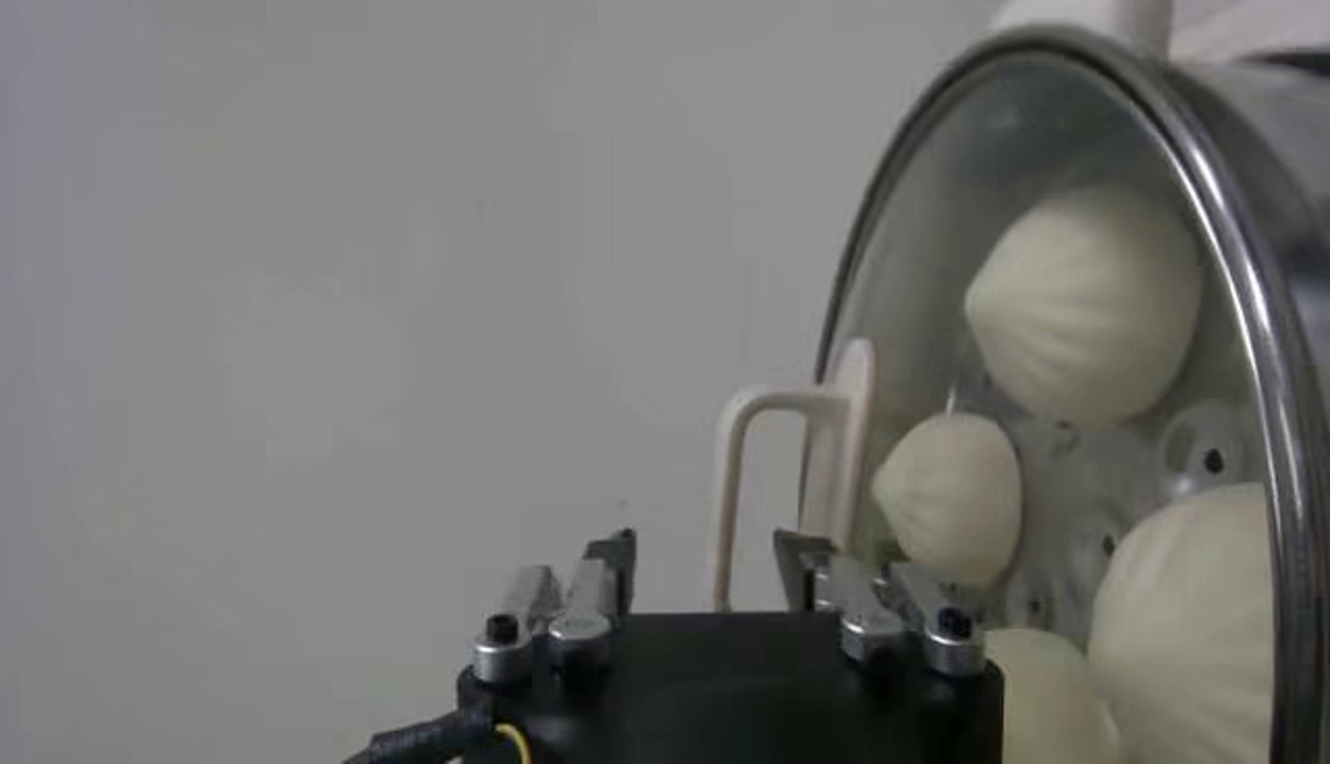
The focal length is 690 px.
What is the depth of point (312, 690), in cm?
54.6
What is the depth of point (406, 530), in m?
0.540
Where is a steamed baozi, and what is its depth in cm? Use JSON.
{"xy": [1083, 306], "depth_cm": 21.0}
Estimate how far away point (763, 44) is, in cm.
53.0
